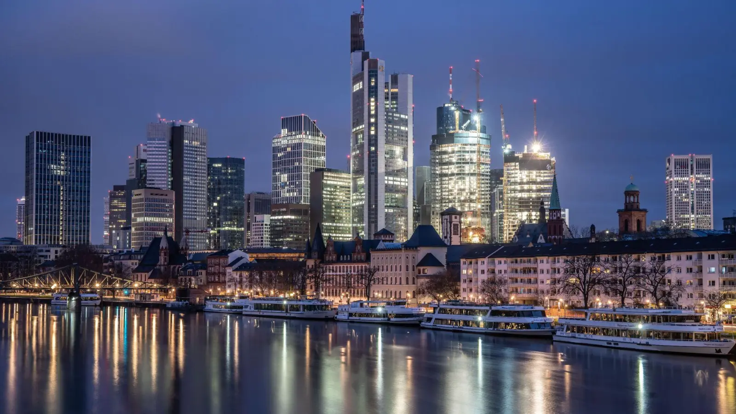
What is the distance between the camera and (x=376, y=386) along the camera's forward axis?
77062 millimetres

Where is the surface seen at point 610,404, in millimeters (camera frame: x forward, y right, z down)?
(69312, 19340, 15747)

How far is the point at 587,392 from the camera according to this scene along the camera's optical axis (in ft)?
243

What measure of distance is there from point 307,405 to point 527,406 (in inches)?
675

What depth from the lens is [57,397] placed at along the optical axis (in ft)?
237

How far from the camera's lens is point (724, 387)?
7588 cm

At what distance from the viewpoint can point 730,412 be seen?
2598 inches

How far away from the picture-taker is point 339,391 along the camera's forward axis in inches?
2918

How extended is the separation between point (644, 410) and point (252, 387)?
3290 centimetres

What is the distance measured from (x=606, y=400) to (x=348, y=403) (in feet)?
69.3

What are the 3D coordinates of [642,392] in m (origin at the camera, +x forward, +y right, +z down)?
(74.12, 23.39, 15.78)

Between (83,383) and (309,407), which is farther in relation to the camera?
(83,383)

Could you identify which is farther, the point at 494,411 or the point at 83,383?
the point at 83,383

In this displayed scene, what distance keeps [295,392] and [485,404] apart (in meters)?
16.2

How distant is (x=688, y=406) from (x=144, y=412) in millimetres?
41985

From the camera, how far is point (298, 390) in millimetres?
74875

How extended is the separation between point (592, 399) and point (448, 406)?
1262 centimetres

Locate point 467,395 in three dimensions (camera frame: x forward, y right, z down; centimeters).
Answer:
(7300, 832, 1581)

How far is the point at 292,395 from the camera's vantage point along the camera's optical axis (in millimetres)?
72062

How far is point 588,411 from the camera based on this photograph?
66.6 metres
